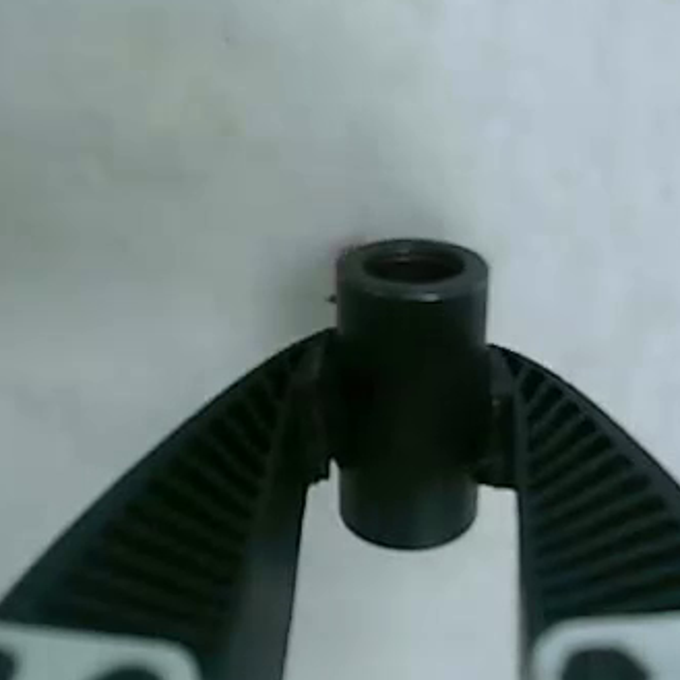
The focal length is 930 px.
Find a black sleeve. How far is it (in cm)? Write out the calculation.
Position in the image: (408, 402)
Endpoints: (416, 238), (416, 548)
Size in the image = 548 − 238 = 310 px
Physical size ≈ 4.0 cm
Depth = focal length × physical size ÷ size in the image = 930 × 4.0 ÷ 310 = 12.0 cm
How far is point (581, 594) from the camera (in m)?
0.084
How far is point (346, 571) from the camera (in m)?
0.152
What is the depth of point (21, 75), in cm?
12.0
